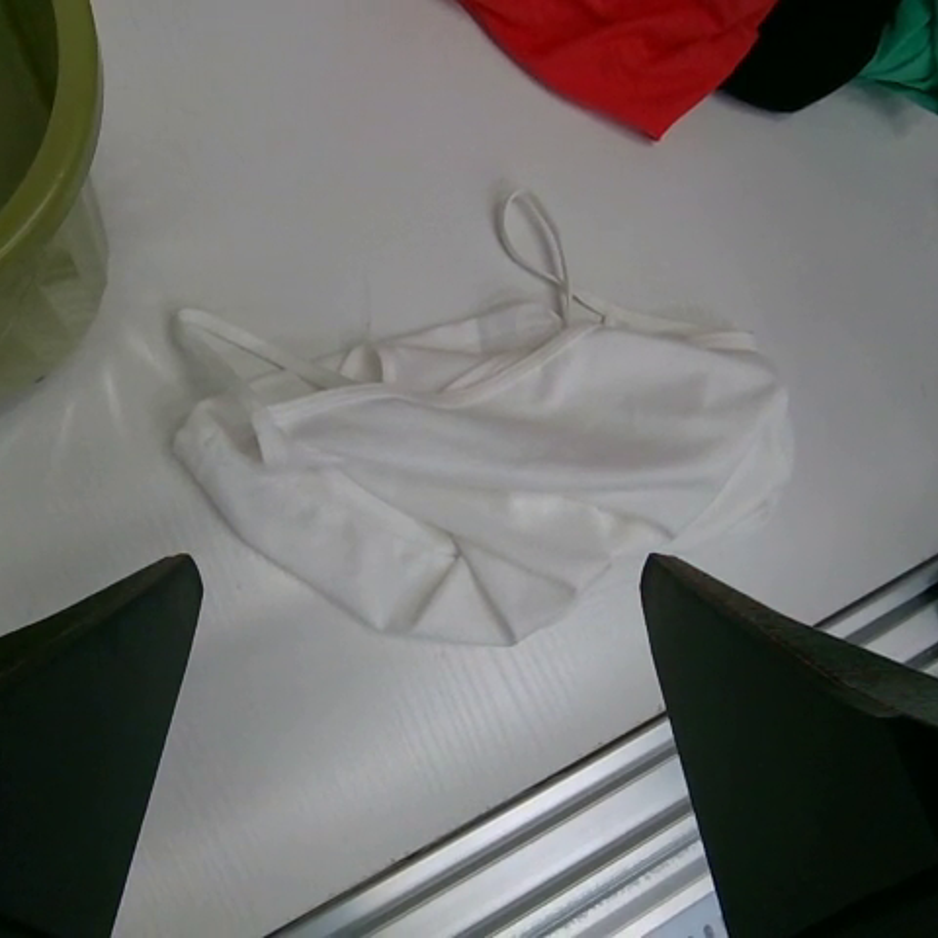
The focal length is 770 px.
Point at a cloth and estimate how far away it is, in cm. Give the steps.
Pixel: (464, 473)
Edge pixels: (227, 520), (745, 336)
Size in pixels = √((745 - 227)² + (520 - 336)²) = 550 px
Physical size ≈ 28.8 cm
Distance from the camera = focal length × physical size / size in pixels = 770 × 28.8 / 550 = 40.3 cm
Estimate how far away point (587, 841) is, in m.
0.37
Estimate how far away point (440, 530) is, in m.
0.37
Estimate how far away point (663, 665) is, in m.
0.14
